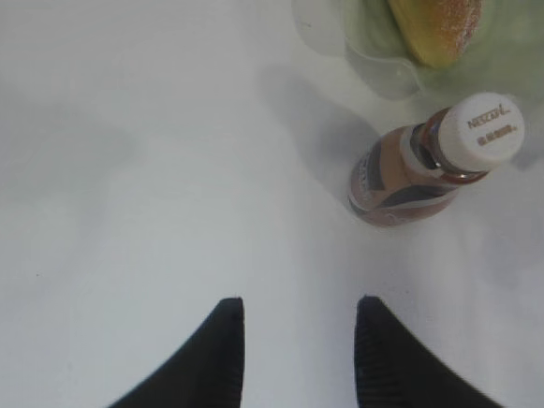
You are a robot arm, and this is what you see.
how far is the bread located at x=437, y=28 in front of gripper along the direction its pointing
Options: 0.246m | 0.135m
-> 0.246m
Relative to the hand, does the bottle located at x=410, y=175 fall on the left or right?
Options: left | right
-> right
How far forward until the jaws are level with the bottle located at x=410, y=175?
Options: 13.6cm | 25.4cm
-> 13.6cm
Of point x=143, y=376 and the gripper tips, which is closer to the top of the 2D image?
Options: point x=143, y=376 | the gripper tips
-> the gripper tips
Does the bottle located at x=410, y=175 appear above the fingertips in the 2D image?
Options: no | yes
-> yes
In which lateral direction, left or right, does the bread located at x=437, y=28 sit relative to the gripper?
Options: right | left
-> right
